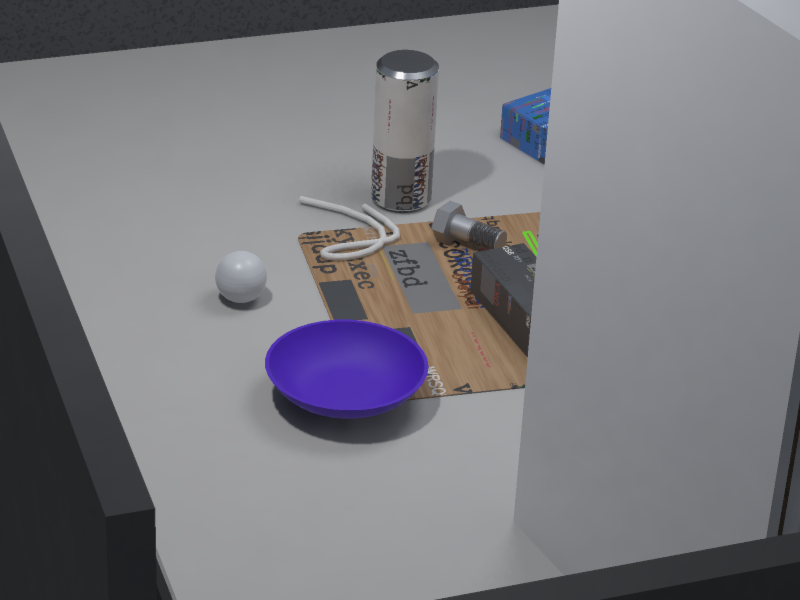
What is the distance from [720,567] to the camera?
3.358 feet

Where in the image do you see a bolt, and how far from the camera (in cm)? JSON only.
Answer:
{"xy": [465, 228], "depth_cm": 188.5}

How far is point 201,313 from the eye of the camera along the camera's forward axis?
179.8 cm

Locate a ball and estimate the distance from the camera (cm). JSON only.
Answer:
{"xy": [241, 276], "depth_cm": 178.7}

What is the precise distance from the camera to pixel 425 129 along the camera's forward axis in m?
1.908

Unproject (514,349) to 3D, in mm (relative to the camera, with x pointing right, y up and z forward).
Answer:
(90, -39, 1770)

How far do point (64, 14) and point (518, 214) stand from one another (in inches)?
20.08

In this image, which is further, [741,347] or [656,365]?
[656,365]

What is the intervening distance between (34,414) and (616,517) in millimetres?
522

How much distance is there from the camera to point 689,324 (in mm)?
1327

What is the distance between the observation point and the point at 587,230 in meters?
1.406

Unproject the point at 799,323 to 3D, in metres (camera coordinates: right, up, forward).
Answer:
(0.218, -0.013, 1.230)

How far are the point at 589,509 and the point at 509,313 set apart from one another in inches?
12.63

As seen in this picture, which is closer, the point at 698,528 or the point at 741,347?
the point at 741,347

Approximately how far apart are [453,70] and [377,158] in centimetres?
28.8

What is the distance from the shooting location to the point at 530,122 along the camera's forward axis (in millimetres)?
2028

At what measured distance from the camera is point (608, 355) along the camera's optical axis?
4.651ft

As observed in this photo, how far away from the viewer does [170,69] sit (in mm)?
2164
